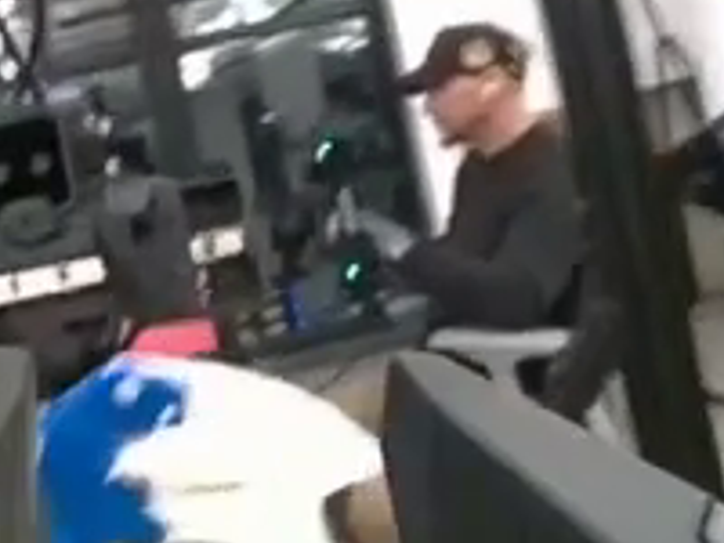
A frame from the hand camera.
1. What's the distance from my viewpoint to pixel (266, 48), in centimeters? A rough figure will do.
Its depth is about 464 centimeters.
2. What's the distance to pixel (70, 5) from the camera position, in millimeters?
I'd say 4448 millimeters.
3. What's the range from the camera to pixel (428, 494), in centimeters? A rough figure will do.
I'd estimate 10 centimeters.
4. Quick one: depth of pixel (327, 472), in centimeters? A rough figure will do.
Estimated at 32 centimeters.
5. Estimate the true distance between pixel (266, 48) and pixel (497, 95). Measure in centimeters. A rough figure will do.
Just about 239 centimeters.
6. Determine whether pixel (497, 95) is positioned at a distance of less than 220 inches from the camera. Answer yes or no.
yes
